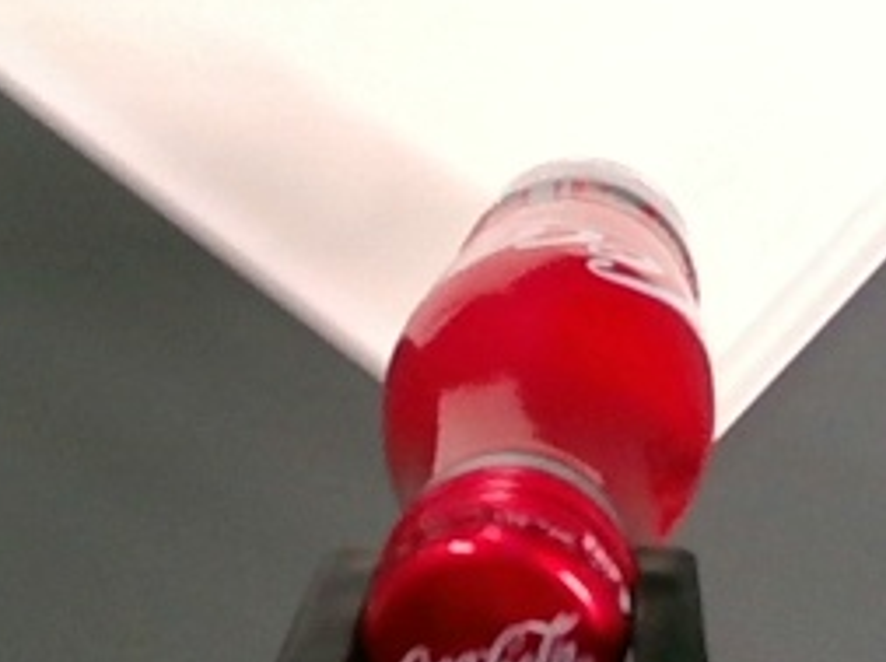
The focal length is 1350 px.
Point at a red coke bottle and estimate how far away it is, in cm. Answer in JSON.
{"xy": [548, 401], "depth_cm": 18.7}
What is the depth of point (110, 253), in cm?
49.2
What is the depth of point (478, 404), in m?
0.19
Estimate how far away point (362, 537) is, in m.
0.53
